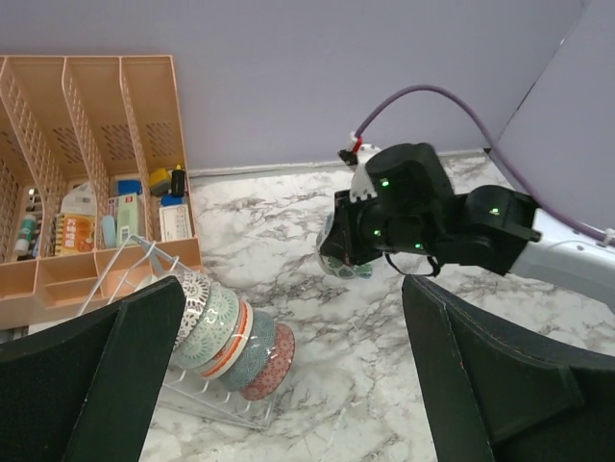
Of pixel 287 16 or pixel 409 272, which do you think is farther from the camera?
pixel 409 272

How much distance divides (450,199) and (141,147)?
0.632 meters

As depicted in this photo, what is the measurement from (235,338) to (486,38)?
799mm

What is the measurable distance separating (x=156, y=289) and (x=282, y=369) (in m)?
0.407

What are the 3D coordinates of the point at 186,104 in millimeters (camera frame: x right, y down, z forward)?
(-242, -256, 729)

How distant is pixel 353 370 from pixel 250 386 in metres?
0.212

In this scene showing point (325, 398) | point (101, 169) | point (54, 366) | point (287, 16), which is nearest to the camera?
point (54, 366)

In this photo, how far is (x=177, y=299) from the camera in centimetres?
14.3

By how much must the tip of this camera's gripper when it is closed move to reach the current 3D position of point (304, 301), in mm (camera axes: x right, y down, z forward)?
(-6, 103, 553)

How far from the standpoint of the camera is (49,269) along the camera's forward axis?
59.2 cm

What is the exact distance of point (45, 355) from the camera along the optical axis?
2.94 inches

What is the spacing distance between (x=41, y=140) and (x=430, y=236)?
27.04 inches

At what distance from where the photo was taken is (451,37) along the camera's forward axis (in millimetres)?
775

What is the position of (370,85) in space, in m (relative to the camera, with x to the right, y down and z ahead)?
(0.128, -0.325, 0.810)

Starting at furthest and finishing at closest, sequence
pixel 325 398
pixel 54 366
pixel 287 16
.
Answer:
pixel 287 16 → pixel 325 398 → pixel 54 366

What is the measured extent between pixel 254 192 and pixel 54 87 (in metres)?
0.406

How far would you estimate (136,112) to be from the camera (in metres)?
0.702

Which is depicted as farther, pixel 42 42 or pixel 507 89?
pixel 507 89

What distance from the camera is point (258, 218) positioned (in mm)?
805

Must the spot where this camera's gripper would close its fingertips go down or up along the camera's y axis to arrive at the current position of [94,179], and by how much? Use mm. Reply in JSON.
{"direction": "up", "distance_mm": 118}

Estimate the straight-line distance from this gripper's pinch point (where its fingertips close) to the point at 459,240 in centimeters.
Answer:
27.4

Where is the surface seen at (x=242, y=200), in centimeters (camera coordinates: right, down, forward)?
(-15.0, -7.8, 82.9)

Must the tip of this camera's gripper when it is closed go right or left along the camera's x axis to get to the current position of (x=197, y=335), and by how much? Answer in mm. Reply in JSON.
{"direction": "left", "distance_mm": 125}

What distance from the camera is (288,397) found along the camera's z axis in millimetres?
597

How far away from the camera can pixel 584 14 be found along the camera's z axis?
811mm

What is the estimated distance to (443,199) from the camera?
383 mm

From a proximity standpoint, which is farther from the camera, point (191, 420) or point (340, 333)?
point (340, 333)
